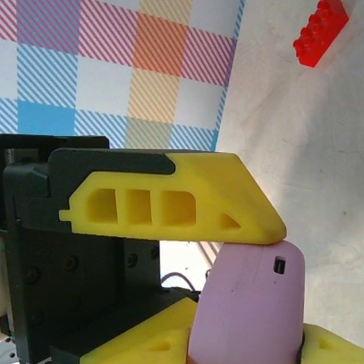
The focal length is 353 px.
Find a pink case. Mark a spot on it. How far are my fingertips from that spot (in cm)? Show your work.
Where the fingertips would meet: pixel (241, 348), depth ≈ 9.3 cm
Pink case: pixel (248, 331), depth ≈ 7.6 cm
Forward = object depth - fingertip depth = 7.6 - 9.3 = -1.7 cm
Right of the fingertips ≈ 0.1 cm
Down from the fingertips ≈ -1.0 cm
Straight-line distance = √(forward² + right² + down²) = √((-1.7)² + 0.1² + (-1.0)²) = 2.0 cm
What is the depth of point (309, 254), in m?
0.396
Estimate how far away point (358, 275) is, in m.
0.329
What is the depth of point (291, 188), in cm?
43.6
